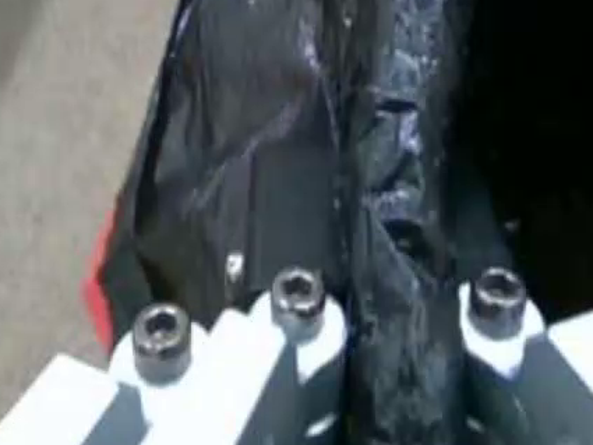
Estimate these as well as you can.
viewer distance to the spot at 60,108:
569 mm
Distance (the spot at 183,127, the spot at 81,324):
378 mm
camera-to-spot at 244,95 distance:
136 mm
